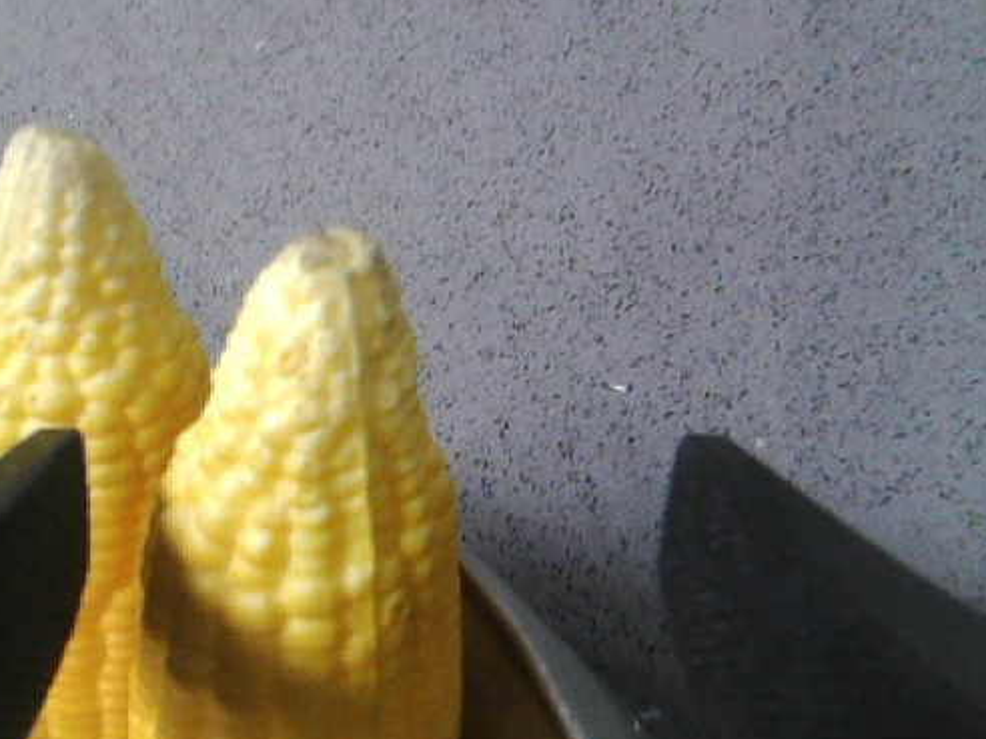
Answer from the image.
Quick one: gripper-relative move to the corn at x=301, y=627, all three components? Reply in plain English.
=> 1.0 cm left, 0.7 cm down and 1.3 cm back to get there.
